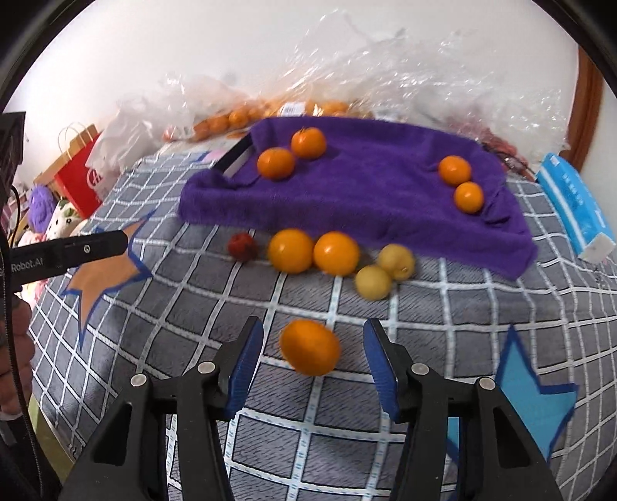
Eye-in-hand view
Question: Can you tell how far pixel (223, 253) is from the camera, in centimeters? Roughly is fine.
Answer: 20

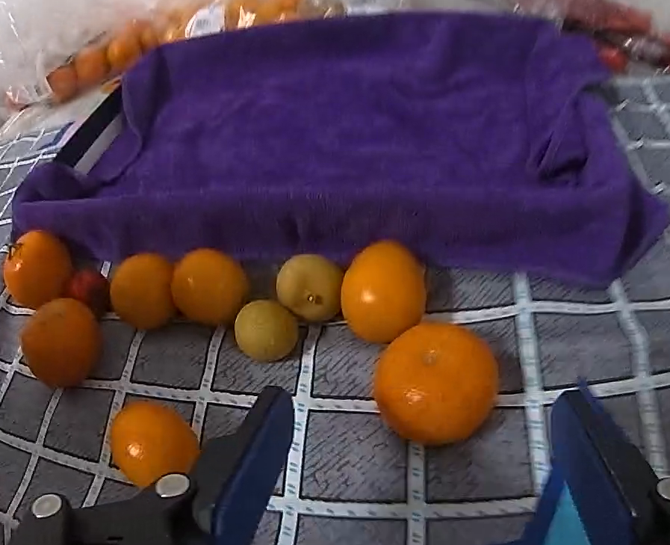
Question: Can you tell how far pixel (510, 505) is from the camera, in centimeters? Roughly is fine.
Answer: 13

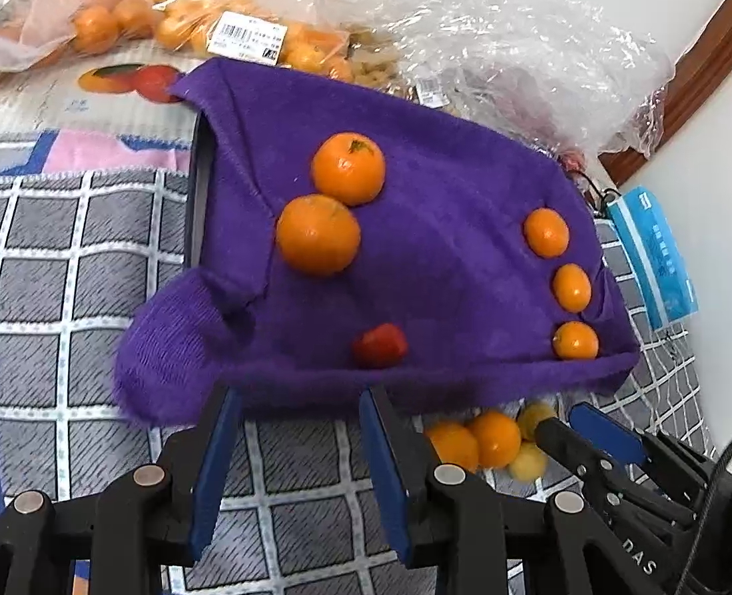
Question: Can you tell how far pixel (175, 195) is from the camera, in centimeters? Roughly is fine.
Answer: 19

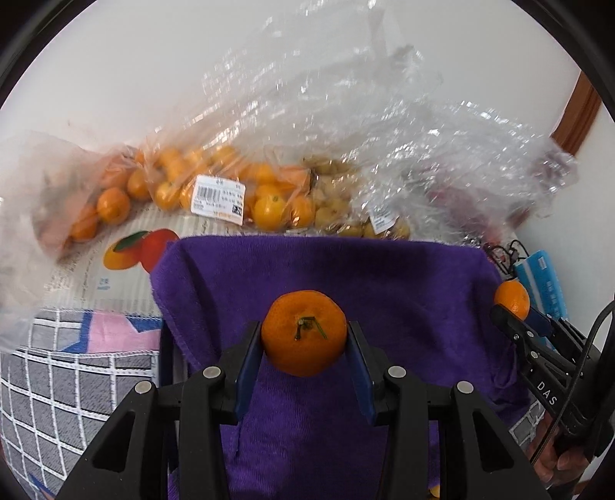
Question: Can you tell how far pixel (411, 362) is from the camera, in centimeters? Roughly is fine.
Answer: 17

